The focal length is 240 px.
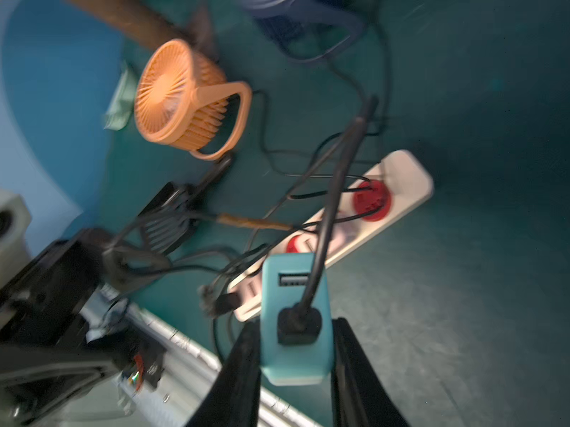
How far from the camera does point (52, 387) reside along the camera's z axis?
183 mm

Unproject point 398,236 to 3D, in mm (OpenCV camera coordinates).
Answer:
(112, 20, 234)

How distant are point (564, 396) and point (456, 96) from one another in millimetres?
227

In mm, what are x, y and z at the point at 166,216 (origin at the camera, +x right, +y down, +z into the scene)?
(-204, 4, 417)

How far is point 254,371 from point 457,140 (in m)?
0.24

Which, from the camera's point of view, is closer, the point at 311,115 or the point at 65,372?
the point at 65,372

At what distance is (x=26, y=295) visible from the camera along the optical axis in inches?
6.70

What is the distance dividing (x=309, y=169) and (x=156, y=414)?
17.94 inches

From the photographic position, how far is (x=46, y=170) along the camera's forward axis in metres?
0.60

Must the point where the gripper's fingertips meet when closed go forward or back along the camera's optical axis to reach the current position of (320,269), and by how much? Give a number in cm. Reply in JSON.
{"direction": "back", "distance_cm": 1.9}

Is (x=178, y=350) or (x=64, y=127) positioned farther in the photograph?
(x=64, y=127)

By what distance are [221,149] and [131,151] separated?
1.107ft

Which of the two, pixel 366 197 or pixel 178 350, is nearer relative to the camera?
pixel 366 197

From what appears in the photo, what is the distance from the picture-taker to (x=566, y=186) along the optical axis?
0.571 feet

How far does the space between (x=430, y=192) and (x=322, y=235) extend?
6.70 inches

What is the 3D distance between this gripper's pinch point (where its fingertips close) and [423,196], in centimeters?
16.6

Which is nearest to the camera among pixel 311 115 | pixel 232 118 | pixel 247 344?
pixel 247 344

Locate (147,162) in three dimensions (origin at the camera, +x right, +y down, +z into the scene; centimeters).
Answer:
(-30.0, -10.5, 52.3)

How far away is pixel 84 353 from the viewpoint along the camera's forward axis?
0.18 metres

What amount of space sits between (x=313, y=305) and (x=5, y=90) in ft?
2.73

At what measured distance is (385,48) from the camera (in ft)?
0.83

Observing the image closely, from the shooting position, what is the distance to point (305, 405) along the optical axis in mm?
277

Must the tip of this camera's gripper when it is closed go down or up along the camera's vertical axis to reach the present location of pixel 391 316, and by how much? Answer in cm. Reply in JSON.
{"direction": "down", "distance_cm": 4.6}

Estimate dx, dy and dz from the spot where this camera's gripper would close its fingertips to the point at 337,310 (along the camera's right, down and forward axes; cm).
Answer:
(5.2, 5.0, 16.7)

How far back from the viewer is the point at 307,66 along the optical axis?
307 millimetres

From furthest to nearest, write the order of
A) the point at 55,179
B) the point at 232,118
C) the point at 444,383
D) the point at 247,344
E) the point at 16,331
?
the point at 55,179 > the point at 232,118 > the point at 444,383 > the point at 16,331 > the point at 247,344

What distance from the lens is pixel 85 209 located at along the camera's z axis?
67.0cm
